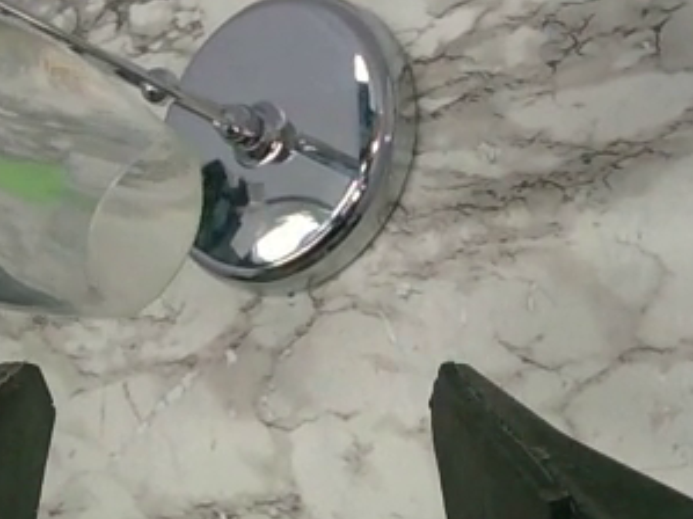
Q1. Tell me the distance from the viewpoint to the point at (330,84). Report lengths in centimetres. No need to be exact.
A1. Maybe 41 centimetres.

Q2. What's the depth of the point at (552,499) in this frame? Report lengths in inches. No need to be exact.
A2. Looks like 3 inches.

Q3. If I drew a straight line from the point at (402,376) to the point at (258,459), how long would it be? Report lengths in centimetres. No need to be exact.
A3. About 9 centimetres, straight-line.

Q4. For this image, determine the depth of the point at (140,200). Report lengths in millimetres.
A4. Estimated at 221 millimetres.

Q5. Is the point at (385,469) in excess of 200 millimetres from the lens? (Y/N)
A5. Y

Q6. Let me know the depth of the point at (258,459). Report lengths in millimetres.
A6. It's about 426 millimetres away.

